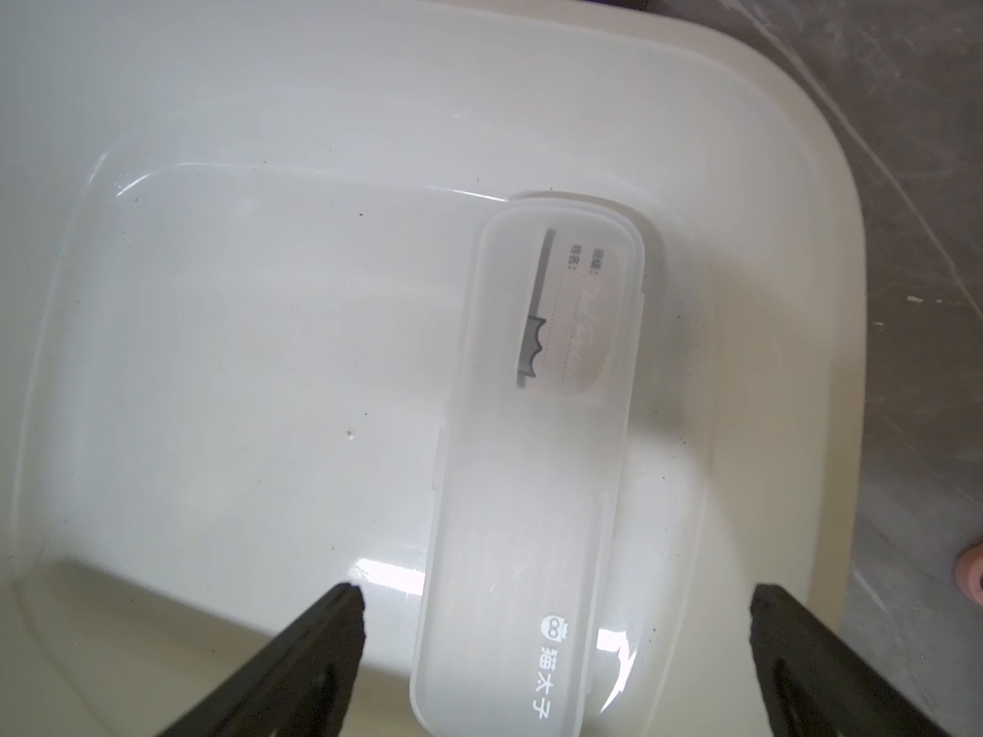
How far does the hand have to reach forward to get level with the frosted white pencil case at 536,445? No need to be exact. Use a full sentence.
Moving straight along its axis, the tool tip reaches the level of the frosted white pencil case at 536,445 after 8 cm.

